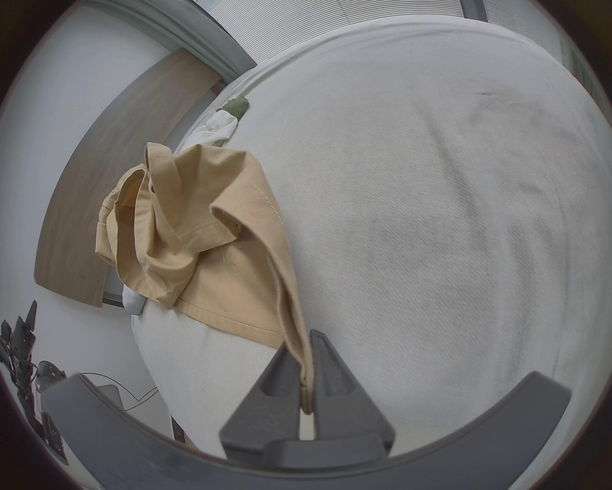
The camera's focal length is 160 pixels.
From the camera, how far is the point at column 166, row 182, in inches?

4.5in

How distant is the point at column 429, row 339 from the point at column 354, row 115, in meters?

0.178m

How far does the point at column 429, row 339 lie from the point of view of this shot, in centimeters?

6.0cm

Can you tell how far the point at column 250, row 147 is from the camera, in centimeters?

20.2cm

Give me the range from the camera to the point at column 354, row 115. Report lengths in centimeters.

12.6cm

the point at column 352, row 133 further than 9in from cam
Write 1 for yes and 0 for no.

0

